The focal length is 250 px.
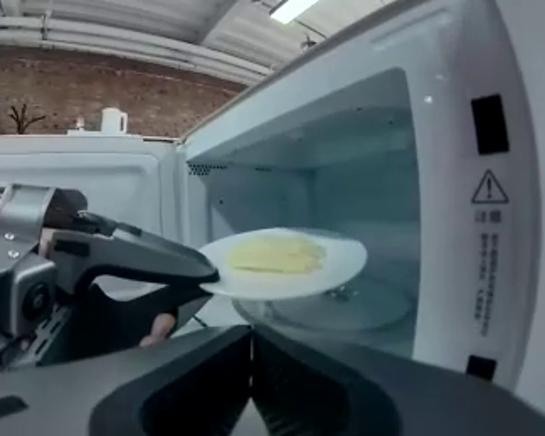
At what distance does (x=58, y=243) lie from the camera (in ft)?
0.34

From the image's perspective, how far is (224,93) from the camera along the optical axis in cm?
260.0

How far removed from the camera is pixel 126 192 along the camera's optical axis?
0.853 feet

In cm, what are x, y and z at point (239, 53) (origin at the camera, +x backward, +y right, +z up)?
(-255.6, -35.5, 189.7)

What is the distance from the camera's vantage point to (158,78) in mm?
2139

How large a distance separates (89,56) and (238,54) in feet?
5.27

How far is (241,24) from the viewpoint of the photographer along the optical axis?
206.0 cm

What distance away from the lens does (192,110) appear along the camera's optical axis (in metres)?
2.39

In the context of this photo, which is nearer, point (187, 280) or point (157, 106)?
point (187, 280)

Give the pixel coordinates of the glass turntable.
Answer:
(360, 307)

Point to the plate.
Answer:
(288, 263)

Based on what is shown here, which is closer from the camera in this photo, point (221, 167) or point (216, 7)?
point (221, 167)

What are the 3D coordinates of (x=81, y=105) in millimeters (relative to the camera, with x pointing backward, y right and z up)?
(-1731, -1658, 971)

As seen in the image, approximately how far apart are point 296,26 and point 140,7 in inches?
59.64

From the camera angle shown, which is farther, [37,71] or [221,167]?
[37,71]

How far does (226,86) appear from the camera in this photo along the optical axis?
8.563ft

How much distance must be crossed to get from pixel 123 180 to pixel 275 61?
3.17 m

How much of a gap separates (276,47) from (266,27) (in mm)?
396

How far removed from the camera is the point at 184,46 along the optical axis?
1.89 metres
